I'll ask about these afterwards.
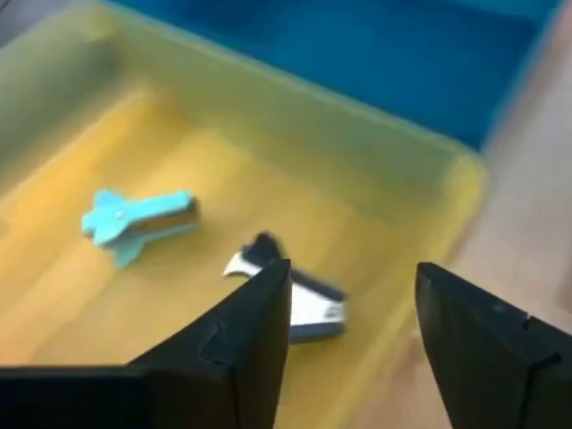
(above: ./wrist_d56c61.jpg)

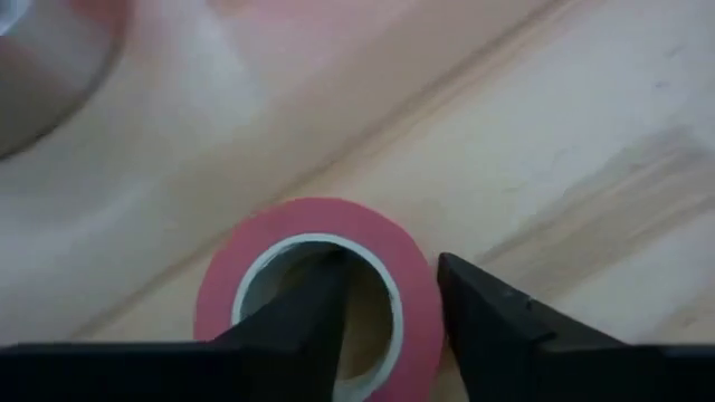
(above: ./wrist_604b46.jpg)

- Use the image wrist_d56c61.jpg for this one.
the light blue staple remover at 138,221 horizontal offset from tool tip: left: 9.7 cm
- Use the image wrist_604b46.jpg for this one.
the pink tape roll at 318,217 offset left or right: left: 2.1 cm
